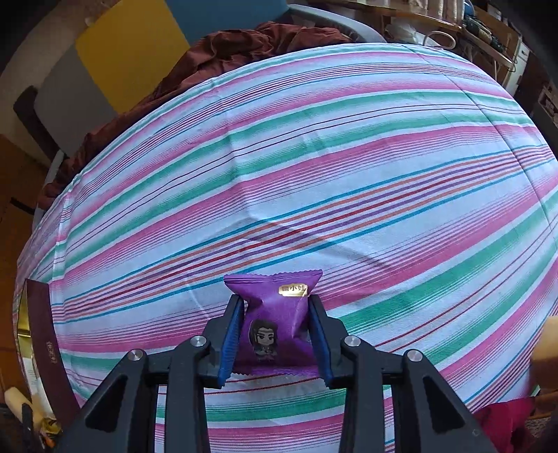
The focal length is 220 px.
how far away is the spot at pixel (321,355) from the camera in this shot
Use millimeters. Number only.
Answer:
76
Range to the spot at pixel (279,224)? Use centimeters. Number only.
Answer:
14.4
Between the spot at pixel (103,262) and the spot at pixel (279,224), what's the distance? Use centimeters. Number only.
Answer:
19.3
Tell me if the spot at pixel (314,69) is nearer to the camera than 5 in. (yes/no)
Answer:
No.
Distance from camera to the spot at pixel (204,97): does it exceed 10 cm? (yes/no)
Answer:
Yes.
